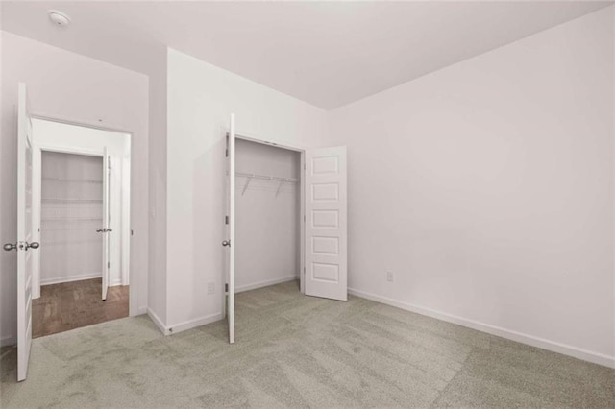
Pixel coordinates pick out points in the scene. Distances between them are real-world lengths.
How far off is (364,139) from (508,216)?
2010 mm

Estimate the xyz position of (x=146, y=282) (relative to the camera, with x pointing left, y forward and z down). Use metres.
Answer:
(1.91, 3.24, 0.93)

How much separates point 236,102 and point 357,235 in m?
2.43

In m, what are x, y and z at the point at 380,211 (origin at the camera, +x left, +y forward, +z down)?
(-0.99, 3.74, 0.10)

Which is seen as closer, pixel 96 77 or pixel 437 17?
pixel 437 17

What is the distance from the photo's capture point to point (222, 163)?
3164mm

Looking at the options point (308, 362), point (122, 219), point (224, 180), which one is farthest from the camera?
point (122, 219)

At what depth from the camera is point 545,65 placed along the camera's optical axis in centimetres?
250

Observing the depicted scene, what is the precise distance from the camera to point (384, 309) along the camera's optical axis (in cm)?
342

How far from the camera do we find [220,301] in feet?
10.2

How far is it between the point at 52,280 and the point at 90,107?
3.38 meters

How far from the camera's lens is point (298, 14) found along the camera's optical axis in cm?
228

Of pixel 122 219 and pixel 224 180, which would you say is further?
pixel 122 219

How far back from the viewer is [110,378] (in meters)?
2.00

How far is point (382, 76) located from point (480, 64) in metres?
1.02

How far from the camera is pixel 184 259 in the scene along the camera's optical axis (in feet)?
9.37

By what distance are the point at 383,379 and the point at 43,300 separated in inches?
178

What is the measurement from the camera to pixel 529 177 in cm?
257

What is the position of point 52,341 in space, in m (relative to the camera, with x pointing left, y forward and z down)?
(2.38, 2.55, 1.28)

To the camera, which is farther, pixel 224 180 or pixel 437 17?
pixel 224 180

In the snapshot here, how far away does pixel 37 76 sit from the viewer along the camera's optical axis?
2.63 metres

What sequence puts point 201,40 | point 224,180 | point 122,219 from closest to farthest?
point 201,40
point 224,180
point 122,219

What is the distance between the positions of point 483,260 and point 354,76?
8.36 feet
